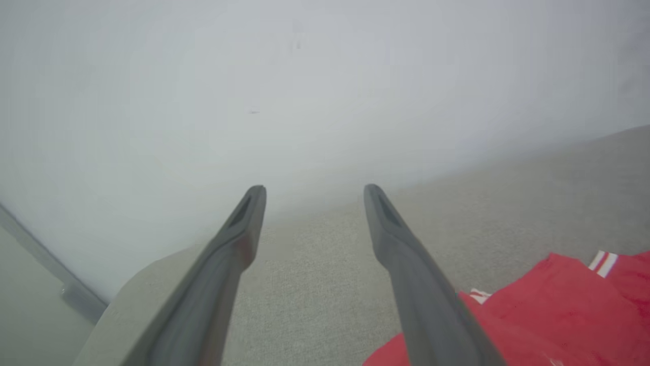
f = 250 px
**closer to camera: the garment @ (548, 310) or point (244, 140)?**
the garment @ (548, 310)

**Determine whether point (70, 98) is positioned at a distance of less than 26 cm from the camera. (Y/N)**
N

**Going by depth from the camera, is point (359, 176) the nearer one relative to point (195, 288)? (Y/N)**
N

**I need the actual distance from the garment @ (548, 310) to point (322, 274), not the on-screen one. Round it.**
about 23 cm

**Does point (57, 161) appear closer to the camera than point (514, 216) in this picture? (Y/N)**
N

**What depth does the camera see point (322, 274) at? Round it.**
about 31 cm

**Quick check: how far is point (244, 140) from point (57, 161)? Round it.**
about 38 cm

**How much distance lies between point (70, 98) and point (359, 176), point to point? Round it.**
about 58 cm

